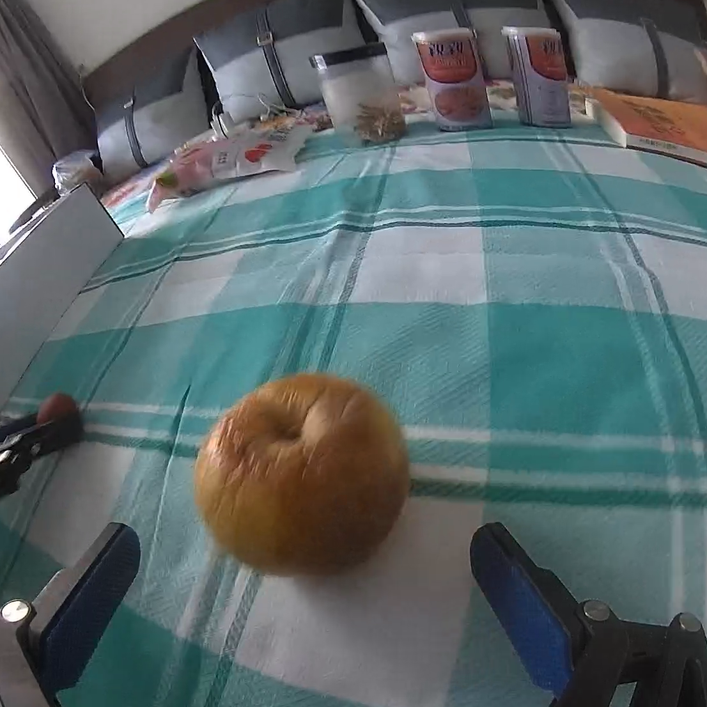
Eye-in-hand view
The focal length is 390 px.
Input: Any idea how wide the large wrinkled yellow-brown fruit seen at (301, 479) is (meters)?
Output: About 0.061 meters
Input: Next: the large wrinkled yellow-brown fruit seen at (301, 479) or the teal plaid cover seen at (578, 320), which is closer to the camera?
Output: The large wrinkled yellow-brown fruit
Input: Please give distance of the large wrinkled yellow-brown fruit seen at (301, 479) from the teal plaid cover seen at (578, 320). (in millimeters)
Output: About 149 millimeters
